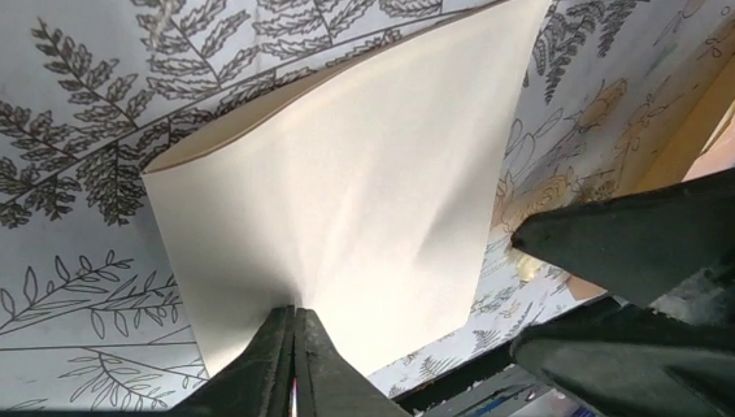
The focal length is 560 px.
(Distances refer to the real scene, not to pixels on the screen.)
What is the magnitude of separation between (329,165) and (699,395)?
0.102 metres

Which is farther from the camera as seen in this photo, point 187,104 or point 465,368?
point 465,368

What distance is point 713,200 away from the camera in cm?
17.0

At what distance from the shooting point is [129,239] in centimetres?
9.6

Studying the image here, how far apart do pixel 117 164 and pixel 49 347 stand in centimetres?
4.4

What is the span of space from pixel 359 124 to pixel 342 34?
21 mm

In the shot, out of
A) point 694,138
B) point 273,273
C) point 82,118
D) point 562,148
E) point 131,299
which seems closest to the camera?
point 82,118

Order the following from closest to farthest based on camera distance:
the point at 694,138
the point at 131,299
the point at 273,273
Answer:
the point at 131,299
the point at 273,273
the point at 694,138

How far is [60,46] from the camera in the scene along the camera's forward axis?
2.70 inches

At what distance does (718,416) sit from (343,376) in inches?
4.05

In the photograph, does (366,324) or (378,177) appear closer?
(378,177)

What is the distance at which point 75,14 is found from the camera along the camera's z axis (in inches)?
2.66

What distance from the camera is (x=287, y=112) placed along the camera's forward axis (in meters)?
0.099

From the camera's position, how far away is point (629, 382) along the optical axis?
143mm

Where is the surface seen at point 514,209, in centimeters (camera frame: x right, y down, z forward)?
(4.9, 0.1, 19.6)

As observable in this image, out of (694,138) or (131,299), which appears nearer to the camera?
(131,299)

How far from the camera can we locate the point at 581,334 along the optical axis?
0.143 m

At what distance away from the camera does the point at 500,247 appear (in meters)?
0.213

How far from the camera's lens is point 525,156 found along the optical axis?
17.4cm

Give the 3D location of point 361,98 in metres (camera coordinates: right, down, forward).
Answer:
(-0.002, -0.021, 0.110)

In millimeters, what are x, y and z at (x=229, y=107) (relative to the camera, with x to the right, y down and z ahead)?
(-23, -17, 92)

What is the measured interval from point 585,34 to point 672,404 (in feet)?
0.309

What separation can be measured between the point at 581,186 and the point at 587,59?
0.073 meters
